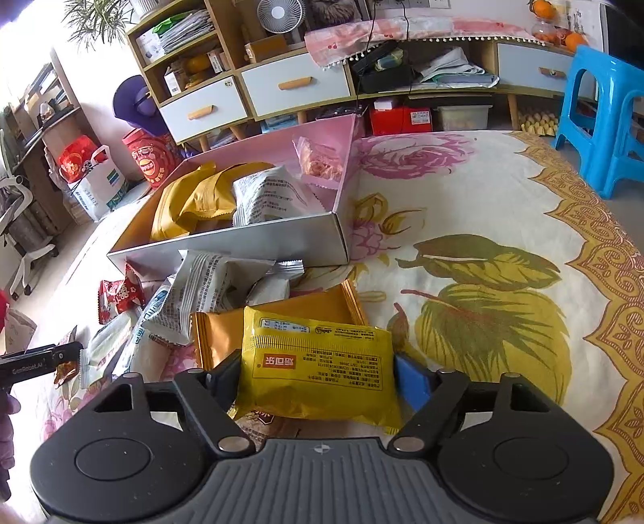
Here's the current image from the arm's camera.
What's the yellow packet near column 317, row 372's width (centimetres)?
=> roughly 4cm
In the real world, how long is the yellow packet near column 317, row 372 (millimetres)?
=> roughly 64mm
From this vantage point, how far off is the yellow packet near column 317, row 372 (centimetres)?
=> roughly 12cm
